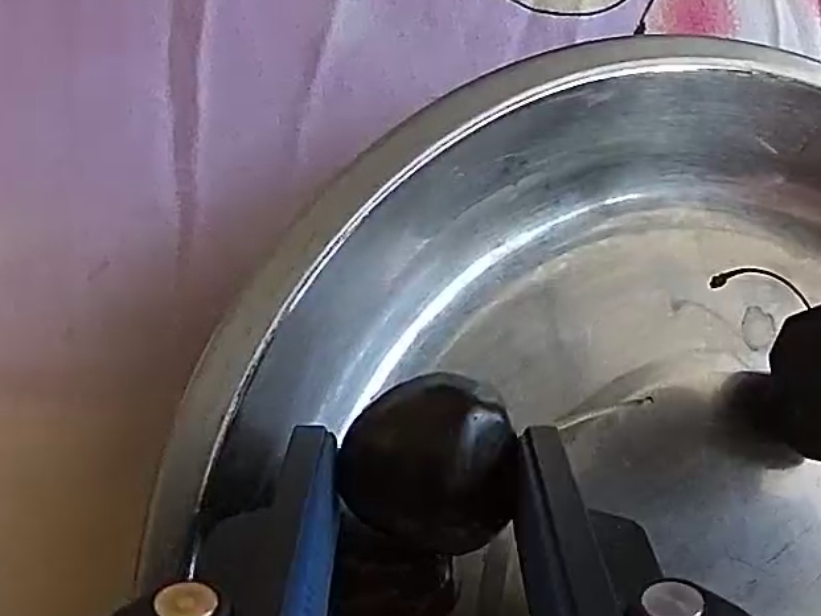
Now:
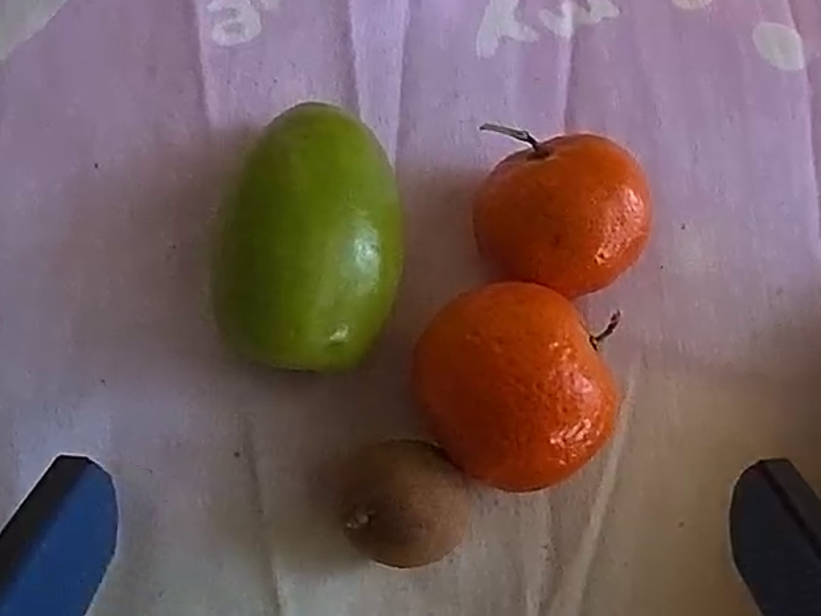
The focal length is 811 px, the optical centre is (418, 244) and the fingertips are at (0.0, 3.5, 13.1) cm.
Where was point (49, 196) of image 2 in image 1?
out of view
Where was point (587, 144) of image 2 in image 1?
out of view
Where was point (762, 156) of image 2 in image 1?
[92, 96]
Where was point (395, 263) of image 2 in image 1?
out of view
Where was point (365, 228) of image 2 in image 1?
out of view
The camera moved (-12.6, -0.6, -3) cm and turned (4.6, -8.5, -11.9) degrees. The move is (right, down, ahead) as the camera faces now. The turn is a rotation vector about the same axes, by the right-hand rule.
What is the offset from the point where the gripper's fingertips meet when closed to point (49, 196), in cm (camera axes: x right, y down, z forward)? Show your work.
Same point in image 1: out of view, so can't triangulate
Estimated depth ≈ 16.4 cm
Right of the camera ≈ -8.0 cm
Down from the camera ≈ -1.0 cm
From the fingertips = (right, down, depth) − fingertips = (-8.0, -1.0, 16.4) − (0.0, 3.5, 13.1) = (-8.0, -4.5, 3.3) cm
Between the fingers? no
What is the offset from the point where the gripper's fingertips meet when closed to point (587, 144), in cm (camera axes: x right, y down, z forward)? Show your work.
Same point in image 1: out of view, so can't triangulate
Estimated depth ≈ 16.3 cm
Right of the camera = (x − centre x) × depth / focal length = (587 − 418) × 16.3 / 811 = 3.4 cm
Down from the camera = (y − centre y) × depth / focal length = (144 − 244) × 16.3 / 811 = -2.0 cm
From the fingertips = (right, down, depth) − fingertips = (3.4, -2.0, 16.3) − (0.0, 3.5, 13.1) = (3.4, -5.5, 3.2) cm
Between the fingers? no
